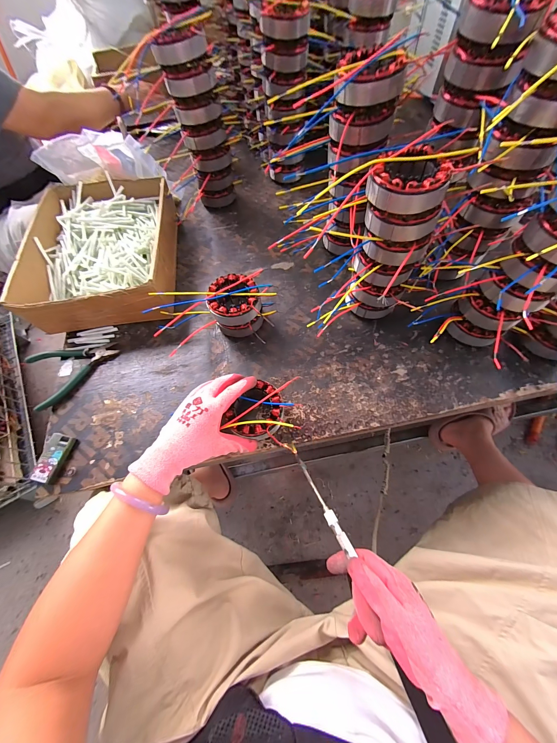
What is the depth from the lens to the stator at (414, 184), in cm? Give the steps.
Edge pixels: (367, 181), (449, 180)
Actual span parallel to the image plane ≈ 9.6 cm
Apparent span = √((449 - 367)² + (181 - 180)²) = 82 px
Focal length ≈ 260 px
Depth = focal length × actual span / apparent span = 260 × 9.6 / 82 = 30.4 cm
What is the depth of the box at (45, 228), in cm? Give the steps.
Edge pixels: (8, 274), (176, 274)
Actual span parallel to the image plane ≈ 33.8 cm
Apparent span = 176 - 8 = 168 px
Depth = focal length × actual span / apparent span = 260 × 33.8 / 168 = 52.3 cm
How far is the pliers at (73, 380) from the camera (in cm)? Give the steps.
Edge pixels: (26, 363), (118, 350)
Actual span parallel to the image plane ≈ 16.3 cm
Apparent span = √((118 - 26)² + (363 - 350)²) = 93 px
Depth = focal length × actual span / apparent span = 260 × 16.3 / 93 = 45.6 cm
